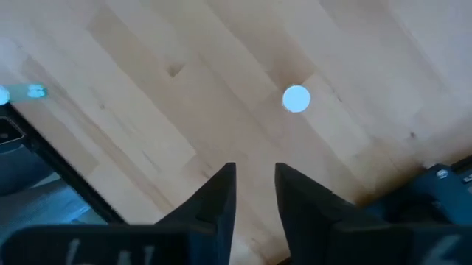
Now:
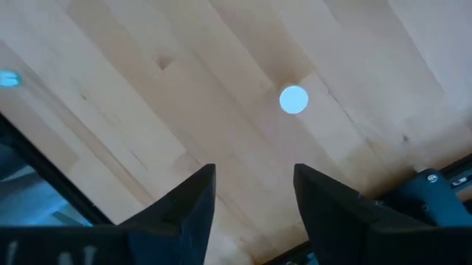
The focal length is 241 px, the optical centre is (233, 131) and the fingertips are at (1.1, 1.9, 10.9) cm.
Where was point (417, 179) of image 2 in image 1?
[426, 175]
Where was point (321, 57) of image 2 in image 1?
[323, 57]
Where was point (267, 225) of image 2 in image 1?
[277, 226]
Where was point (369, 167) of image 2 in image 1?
[379, 164]
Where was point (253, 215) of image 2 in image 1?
[263, 215]
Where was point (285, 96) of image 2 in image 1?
[288, 95]
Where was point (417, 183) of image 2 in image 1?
[426, 179]
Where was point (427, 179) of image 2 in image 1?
[436, 174]
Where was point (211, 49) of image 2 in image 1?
[217, 55]
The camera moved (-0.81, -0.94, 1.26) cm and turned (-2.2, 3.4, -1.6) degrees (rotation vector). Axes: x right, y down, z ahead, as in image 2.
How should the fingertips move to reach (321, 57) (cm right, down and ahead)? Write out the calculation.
Match in image 1: (323, 57)
Lens distortion: small
With the camera's turn undone = (323, 57) rotated by (2.2, -3.4, 1.6) degrees = (310, 51)
Shift in x = 310 - 321 = -11 px
Pixels from centre = 310 - 233 = 77 px
Depth = (focal length * move right - pixels from centre * move ahead) / shift = (241 * (-0.81) - 77 * 1.26) / (-11) = (-195.21 - 97.02) / (-11) = -292.23 / (-11) = 26.6 cm
Right of the camera ~ 9.8 cm
Down from the camera ~ -8.3 cm
From the fingertips = (right, down, depth) - fingertips = (9.8, -8.3, 26.6) - (1.1, 1.9, 10.9) = (8.7, -10.2, 15.7) cm
Between the fingers? no
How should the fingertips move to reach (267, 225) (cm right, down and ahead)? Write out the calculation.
Match in image 1: (277, 226)
Lens distortion: small
With the camera's turn undone = (277, 226) rotated by (2.2, -3.4, 1.6) degrees = (259, 216)
Shift in y = 216 - 225 = -9 px, too small to triangulate
Estimated depth ~ 33.8 cm
Right of the camera = (x - centre x) * depth / focal length = (267 - 233) * 33.8 / 241 = 4.8 cm
Down from the camera = (y - centre y) * depth / focal length = (225 - 131) * 33.8 / 241 = 13.2 cm
From the fingertips = (right, down, depth) - fingertips = (4.8, 13.2, 33.8) - (1.1, 1.9, 10.9) = (3.7, 11.3, 22.9) cm
Between the fingers? no
